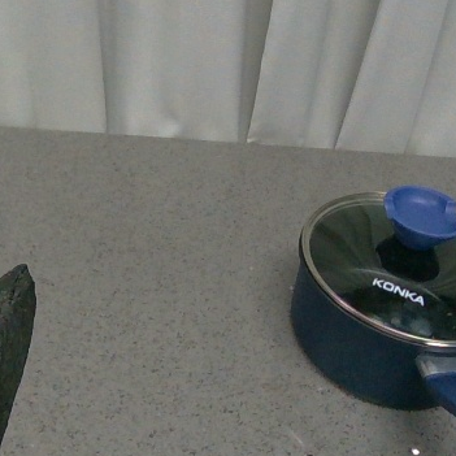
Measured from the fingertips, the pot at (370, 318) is 28.1 cm away.
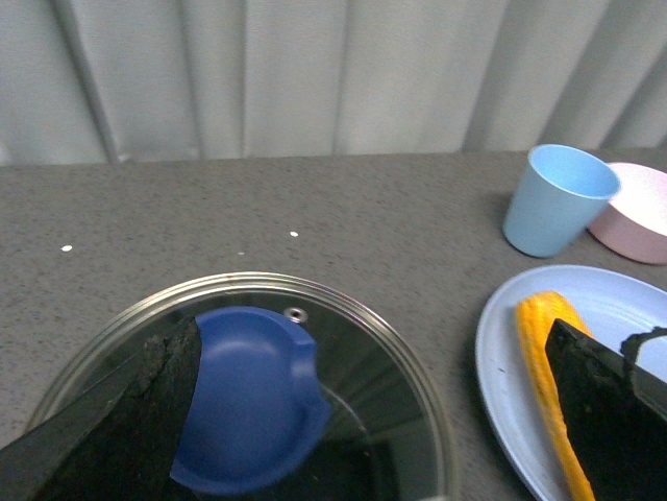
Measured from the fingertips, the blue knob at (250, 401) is 5.6 cm away.
